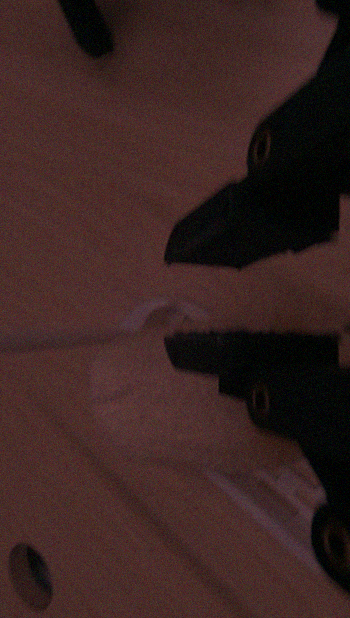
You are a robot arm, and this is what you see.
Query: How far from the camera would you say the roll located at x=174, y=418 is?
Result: Roughly 13.9 cm
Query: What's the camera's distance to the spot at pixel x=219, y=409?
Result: Roughly 12.5 cm
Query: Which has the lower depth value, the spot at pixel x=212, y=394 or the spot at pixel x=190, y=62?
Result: The spot at pixel x=212, y=394
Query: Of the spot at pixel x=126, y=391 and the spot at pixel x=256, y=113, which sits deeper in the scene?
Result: The spot at pixel x=256, y=113
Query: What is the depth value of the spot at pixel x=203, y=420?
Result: Roughly 13.1 cm
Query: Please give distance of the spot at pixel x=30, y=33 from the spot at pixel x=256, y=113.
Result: Roughly 19.3 cm
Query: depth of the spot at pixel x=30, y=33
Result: Roughly 28.9 cm
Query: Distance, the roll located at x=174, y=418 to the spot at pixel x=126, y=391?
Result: Roughly 2.2 cm
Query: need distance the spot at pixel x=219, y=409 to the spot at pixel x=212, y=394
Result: Roughly 0.5 cm
